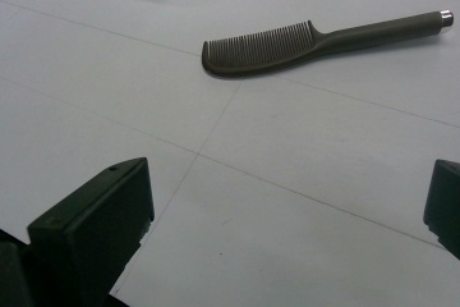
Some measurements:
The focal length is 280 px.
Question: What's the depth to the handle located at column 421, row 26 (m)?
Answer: 0.233 m

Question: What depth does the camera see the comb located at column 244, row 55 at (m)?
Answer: 0.257 m

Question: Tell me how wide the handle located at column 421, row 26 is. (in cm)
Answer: 1.8 cm

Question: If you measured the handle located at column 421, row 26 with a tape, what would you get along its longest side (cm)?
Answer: 11.4 cm

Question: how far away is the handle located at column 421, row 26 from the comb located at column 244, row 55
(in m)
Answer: 0.153 m

